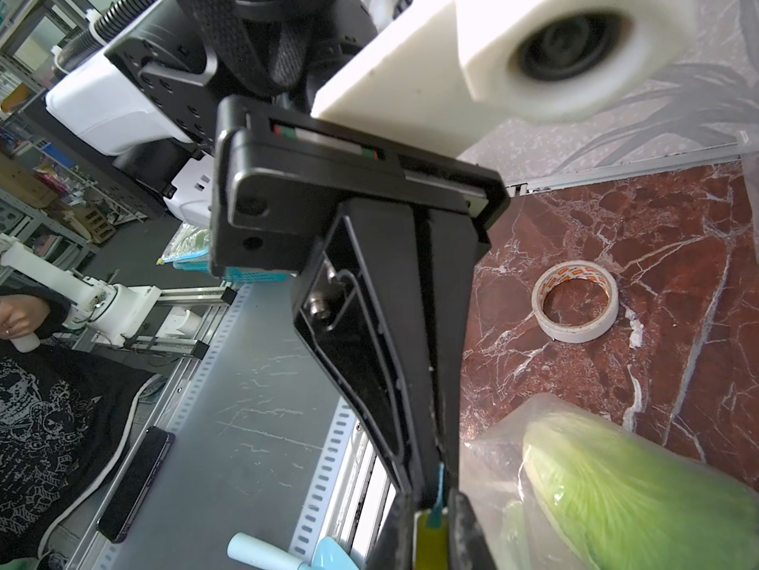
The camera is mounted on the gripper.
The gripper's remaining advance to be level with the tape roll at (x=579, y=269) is 352 millimetres.
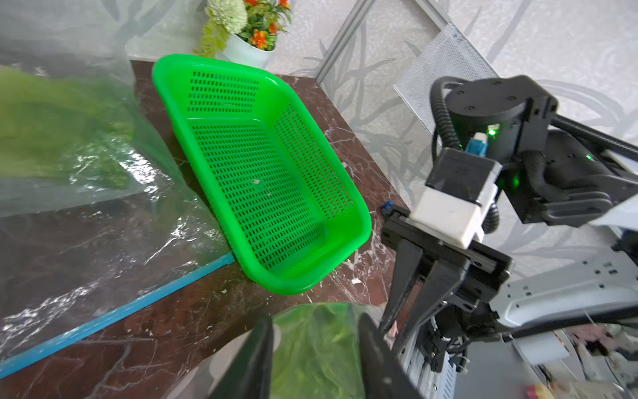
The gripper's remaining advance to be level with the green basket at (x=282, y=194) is 344 millimetres.
